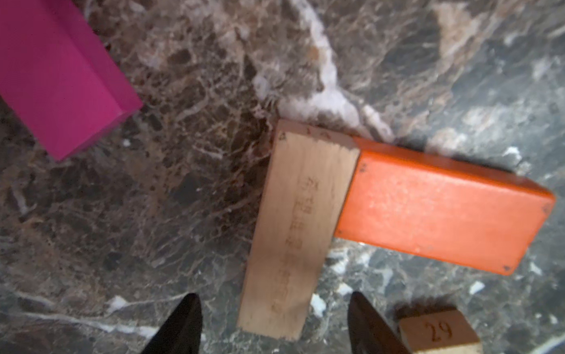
Depth order question: does the tan block located at 297,228 come after pixel 559,300 going away from the camera?

No.

What's the z-distance of pixel 126,186 from the camera? Answer in millimetres.

100

Estimate the distance between the camera and the orange block located at 440,207. Answer in millimetres.

87

Is pixel 213,256 nearer than 60 mm to the camera or not?

No.

Checking: how far is the magenta block located at 13,31 from my camera right now? Answer in millimetres.

67

Depth to pixel 305,272, please. Answer in millimetres.

98

How far apart, point to point, are the tan block located at 297,228 and the magenta block located at 13,31? Answer in millimetres.

96

